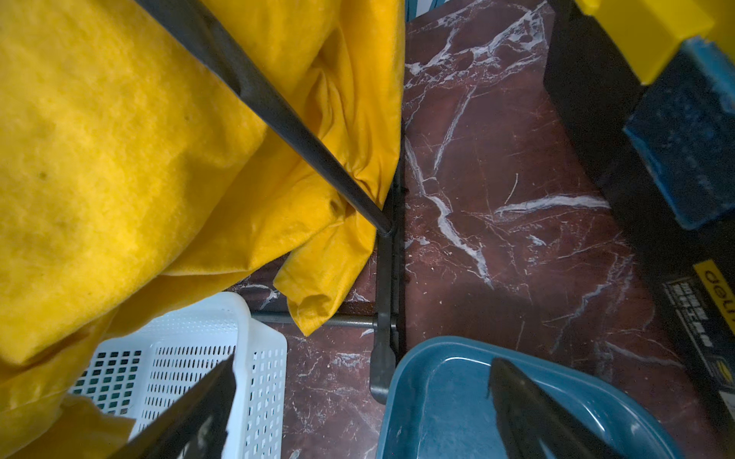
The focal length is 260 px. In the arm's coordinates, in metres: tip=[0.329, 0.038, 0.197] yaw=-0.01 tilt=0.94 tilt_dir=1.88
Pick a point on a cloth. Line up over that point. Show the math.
Cloth: at (157, 195)
Going straight down, the gripper lands at: (429, 358)
Gap right in the picture ≈ -0.073 m
Gap up in the picture ≈ 0.061 m
Picture right, in the arm's axes = (cos(yaw), sin(yaw)) = (cos(-0.01), sin(-0.01)) = (1.000, -0.010)
Picture up, in the arm's axes = (-sin(yaw), cos(yaw)) = (0.010, 1.000)
Move = gap right × picture right + gap up × picture up = -0.073 × (1.000, -0.010) + 0.061 × (0.010, 1.000) = (-0.072, 0.062) m
Target = tip + move = (0.329, 0.038) + (-0.072, 0.062) = (0.257, 0.100) m
Length of the move = √((-0.072)² + 0.062²) = 0.095 m
Lined up to begin with (within 0.02 m)? 0.095 ≥ 0.02, so no
